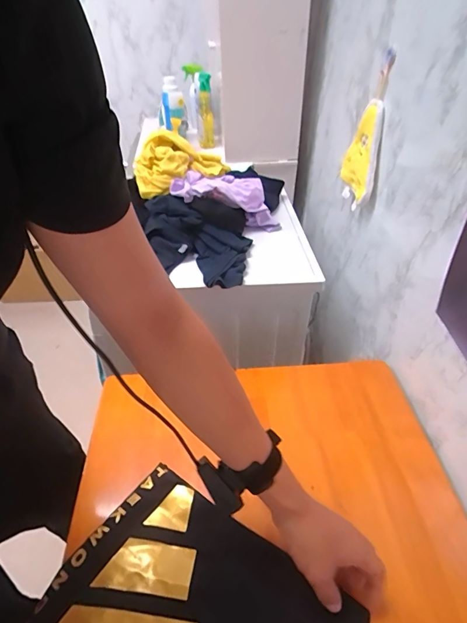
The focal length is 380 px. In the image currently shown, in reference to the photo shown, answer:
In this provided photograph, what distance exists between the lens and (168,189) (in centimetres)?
92.6

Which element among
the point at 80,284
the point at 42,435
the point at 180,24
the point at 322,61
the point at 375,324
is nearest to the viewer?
the point at 80,284

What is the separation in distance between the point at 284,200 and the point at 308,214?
162mm

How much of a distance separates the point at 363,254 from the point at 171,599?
775 mm

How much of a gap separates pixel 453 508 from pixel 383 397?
201 mm

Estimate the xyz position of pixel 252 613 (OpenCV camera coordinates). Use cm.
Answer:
(2.4, 37.4, 47.2)

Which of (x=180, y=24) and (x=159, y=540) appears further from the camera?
(x=180, y=24)

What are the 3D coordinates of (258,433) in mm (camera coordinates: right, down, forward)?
(28, 138, 434)

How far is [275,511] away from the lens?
442 mm

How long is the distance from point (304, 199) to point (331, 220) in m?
0.254

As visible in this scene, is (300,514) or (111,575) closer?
(300,514)

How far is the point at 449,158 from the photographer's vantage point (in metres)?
0.579

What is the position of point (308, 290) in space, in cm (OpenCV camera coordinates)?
(17.0, -4.7, 86.5)

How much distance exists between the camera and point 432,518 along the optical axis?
56.6cm

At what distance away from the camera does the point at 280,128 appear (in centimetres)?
116.3

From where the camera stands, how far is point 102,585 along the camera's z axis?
0.491 meters

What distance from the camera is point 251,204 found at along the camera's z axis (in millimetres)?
1004

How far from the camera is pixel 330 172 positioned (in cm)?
112.6

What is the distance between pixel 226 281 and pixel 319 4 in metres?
0.826

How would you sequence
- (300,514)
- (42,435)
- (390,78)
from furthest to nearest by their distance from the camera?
(390,78) → (42,435) → (300,514)

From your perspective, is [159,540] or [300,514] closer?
[300,514]

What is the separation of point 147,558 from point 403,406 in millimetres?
497

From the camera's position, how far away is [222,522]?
1.839 feet
